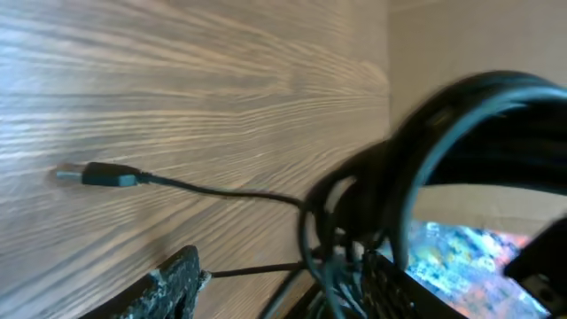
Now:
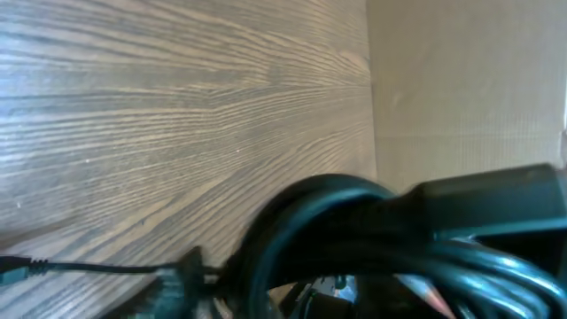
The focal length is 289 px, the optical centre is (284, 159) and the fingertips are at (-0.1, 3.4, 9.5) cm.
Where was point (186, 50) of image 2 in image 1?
[216, 56]
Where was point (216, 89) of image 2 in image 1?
[242, 95]
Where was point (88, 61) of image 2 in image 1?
[127, 63]
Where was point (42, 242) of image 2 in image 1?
[76, 233]
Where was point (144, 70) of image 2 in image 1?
[178, 73]
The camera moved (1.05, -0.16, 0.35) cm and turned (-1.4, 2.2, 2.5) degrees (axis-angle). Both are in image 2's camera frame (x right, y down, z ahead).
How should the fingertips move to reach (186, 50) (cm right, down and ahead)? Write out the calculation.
In image 1: (216, 56)
Lens distortion: small
With the camera's turn undone = (216, 56) rotated by (1.4, -2.2, -2.5) degrees = (199, 50)
Shift in x = 199 - 186 = 13 px
Pixels from centre = 199 - 284 = -85 px
Depth = (focal length * move right - pixels from centre * move ahead) / shift = (289 * 1.05 - (-85) * 0.35) / 13 = (303.45 - (-29.75)) / 13 = 333.2 / 13 = 25.6 cm
Right of the camera = (x - centre x) * depth / focal length = (186 - 284) * 25.6 / 289 = -8.7 cm
Down from the camera = (y - centre y) * depth / focal length = (50 - 159) * 25.6 / 289 = -9.7 cm
Offset = (right, down, depth) - fingertips = (-8.7, -9.7, 25.6) - (-0.1, 3.4, 9.5) = (-8.6, -13.1, 16.1) cm
Between the fingers? no
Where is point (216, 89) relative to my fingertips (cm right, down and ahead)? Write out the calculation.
In image 1: (242, 95)
Lens distortion: small
With the camera's turn undone = (242, 95) rotated by (1.4, -2.2, -2.5) degrees = (227, 89)
Shift in x = 227 - 216 = 11 px
Pixels from centre = 227 - 284 = -57 px
Depth = (focal length * move right - pixels from centre * move ahead) / shift = (289 * 1.05 - (-57) * 0.35) / 11 = (303.45 - (-19.95)) / 11 = 323.4 / 11 = 29.4 cm
Right of the camera = (x - centre x) * depth / focal length = (216 - 284) * 29.4 / 289 = -6.9 cm
Down from the camera = (y - centre y) * depth / focal length = (89 - 159) * 29.4 / 289 = -7.1 cm
Offset = (right, down, depth) - fingertips = (-6.9, -7.1, 29.4) - (-0.1, 3.4, 9.5) = (-6.8, -10.5, 19.9) cm
Between the fingers? no
